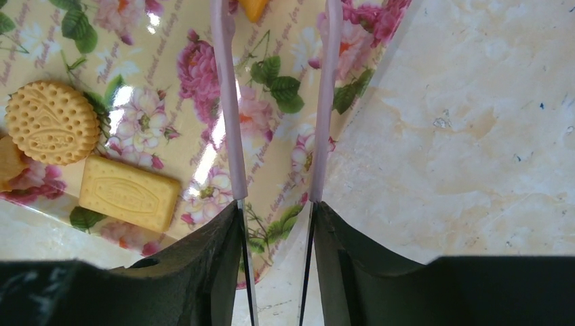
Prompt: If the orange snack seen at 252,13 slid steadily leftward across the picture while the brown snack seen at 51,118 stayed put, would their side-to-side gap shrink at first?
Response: yes

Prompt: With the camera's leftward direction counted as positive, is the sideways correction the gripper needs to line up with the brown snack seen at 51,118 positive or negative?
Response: positive

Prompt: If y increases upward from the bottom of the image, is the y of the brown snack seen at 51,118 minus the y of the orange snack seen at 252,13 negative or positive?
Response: negative

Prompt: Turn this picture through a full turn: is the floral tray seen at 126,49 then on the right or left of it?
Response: left

